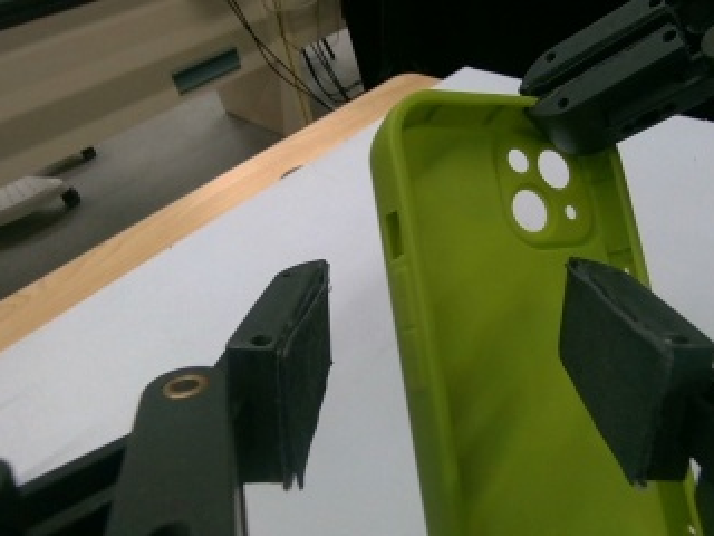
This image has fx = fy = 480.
which one is more distant the surface at [326, 146] or the surface at [322, 36] the surface at [322, 36]
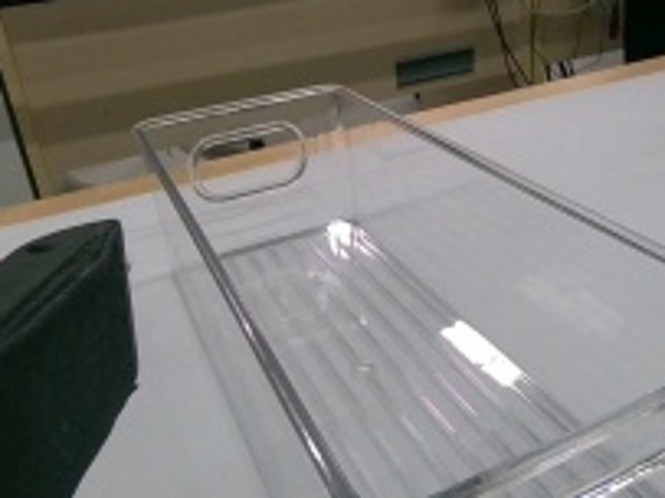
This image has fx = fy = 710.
which one is more distant the surface at [109, 14] or the surface at [171, 391] the surface at [109, 14]
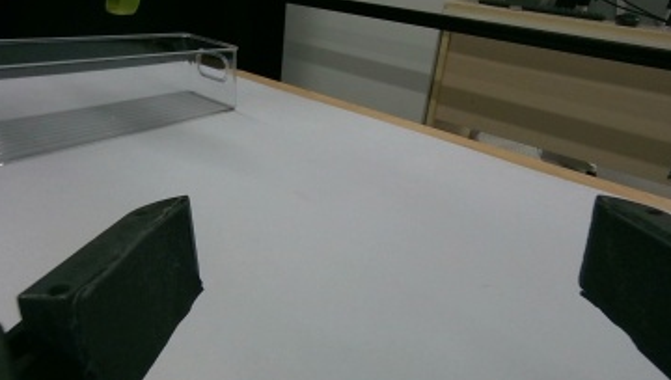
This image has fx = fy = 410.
which one is more distant the surface at [120, 151] or the surface at [623, 343] the surface at [120, 151]
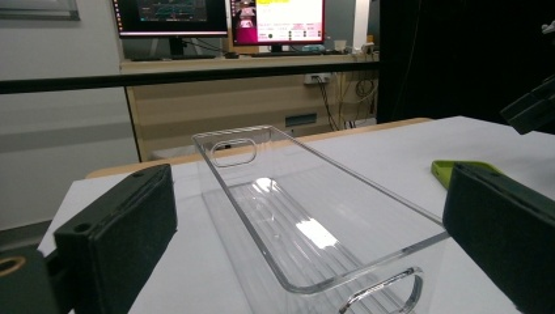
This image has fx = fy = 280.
which one is more distant the surface at [111, 216] or the surface at [130, 26] the surface at [130, 26]
